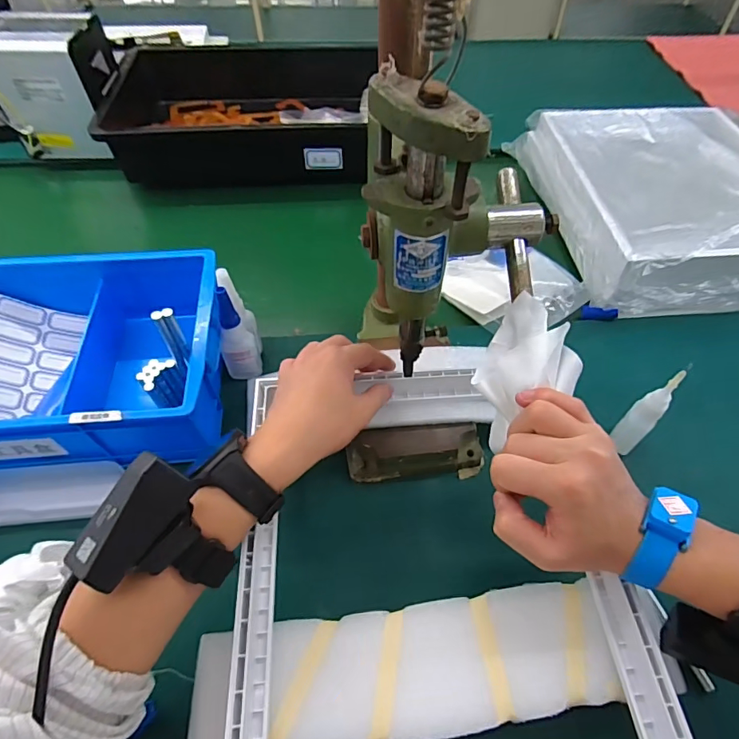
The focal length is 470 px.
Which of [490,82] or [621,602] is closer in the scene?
[621,602]

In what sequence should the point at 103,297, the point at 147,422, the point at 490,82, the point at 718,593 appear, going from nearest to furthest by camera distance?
1. the point at 718,593
2. the point at 147,422
3. the point at 103,297
4. the point at 490,82

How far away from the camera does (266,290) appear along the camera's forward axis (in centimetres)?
63.4

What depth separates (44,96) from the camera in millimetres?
686

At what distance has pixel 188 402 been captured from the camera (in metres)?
0.381

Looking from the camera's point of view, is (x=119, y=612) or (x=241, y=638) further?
(x=241, y=638)

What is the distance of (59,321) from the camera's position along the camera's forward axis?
1.717ft

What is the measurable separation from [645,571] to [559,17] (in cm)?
262.4

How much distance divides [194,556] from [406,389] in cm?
23.1

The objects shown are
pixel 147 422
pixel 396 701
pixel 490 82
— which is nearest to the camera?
pixel 396 701

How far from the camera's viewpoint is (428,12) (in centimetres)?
22.3

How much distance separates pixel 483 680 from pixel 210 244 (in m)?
0.688

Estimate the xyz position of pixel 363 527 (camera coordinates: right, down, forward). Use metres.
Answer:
(-0.004, 0.144, 0.403)

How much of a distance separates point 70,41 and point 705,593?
877 mm

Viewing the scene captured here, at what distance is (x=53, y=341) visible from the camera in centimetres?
50.9

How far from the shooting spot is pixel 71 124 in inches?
27.96

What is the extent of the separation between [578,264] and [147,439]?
528mm

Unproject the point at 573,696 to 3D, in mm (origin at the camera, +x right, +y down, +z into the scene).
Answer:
(139, 223, 288)

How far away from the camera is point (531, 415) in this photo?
0.296 meters

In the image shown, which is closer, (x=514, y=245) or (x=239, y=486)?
(x=239, y=486)

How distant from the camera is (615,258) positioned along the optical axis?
0.505 m

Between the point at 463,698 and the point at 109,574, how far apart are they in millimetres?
234

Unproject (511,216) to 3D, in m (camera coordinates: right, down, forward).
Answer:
(0.098, -0.101, 0.326)
